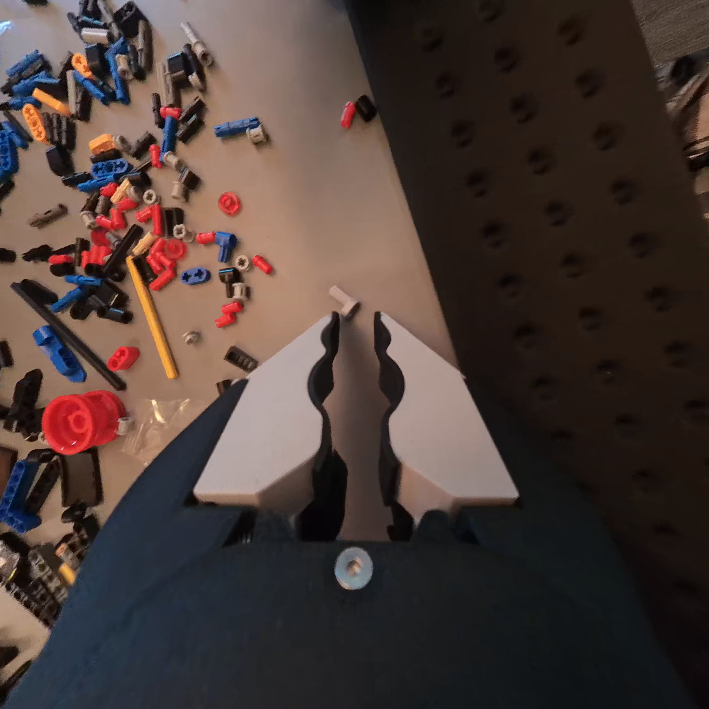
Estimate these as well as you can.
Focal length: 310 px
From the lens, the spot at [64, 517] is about one hundred seventy-seven millimetres away.
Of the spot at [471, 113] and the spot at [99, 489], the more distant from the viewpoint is the spot at [99, 489].
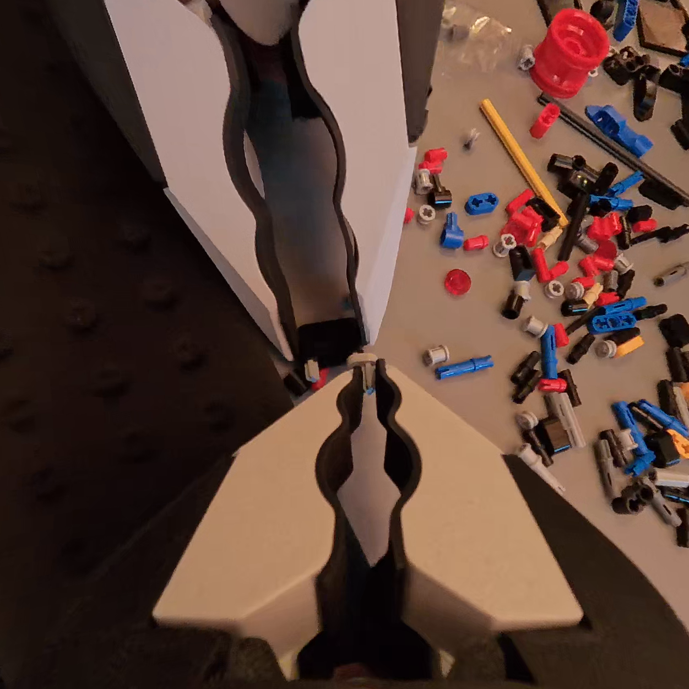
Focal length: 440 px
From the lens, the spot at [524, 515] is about seventy-four millimetres away.
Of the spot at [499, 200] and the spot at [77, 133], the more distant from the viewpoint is the spot at [499, 200].
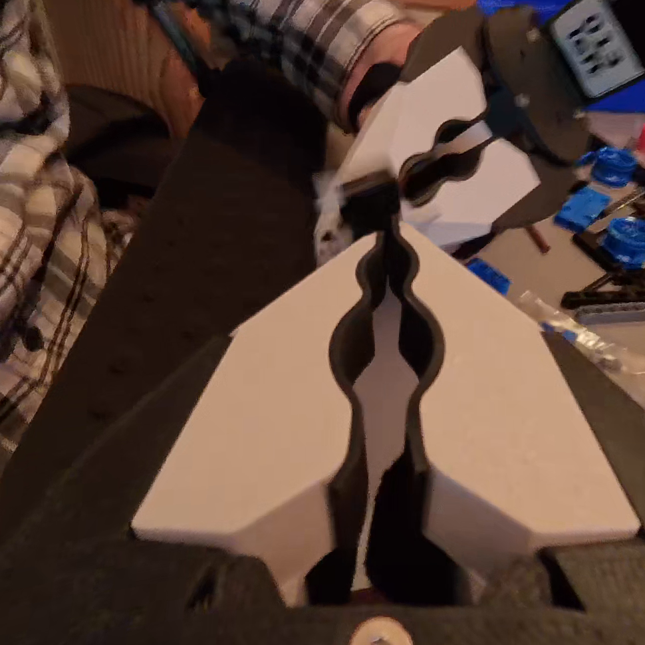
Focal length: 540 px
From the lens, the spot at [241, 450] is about seventy-seven millimetres away.
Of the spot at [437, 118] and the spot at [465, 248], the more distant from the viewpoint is the spot at [465, 248].
